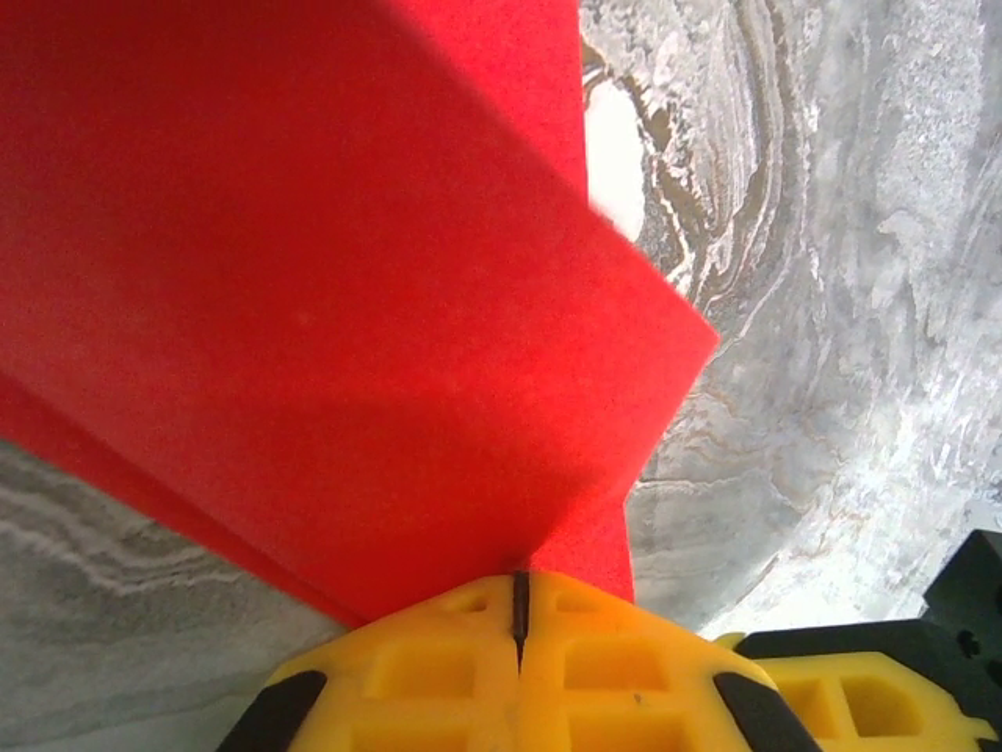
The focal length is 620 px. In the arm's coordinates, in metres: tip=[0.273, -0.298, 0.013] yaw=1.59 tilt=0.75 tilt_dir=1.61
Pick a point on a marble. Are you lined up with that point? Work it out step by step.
Marble: at (794, 152)
Spot straight below the gripper: (507, 599)
Gap right in the image ~ 0.067 m
Gap up in the image ~ 0.061 m
Image right, in the arm's axes = (cos(yaw), sin(yaw)) = (cos(1.59), sin(1.59)) = (-0.019, 1.000)
Image up, in the arm's axes = (-sin(yaw), cos(yaw)) = (-1.000, -0.019)
Move = gap right * image right + gap up * image up = 0.067 * (-0.019, 1.000) + 0.061 * (-1.000, -0.019) = (-0.062, 0.066) m
Target = tip + move = (0.273, -0.298) + (-0.062, 0.066) = (0.211, -0.232) m
Distance to move = sqrt((-0.062)**2 + 0.066**2) = 0.091 m
Lined up (within 0.02 m)? 0.091 >= 0.02, so no
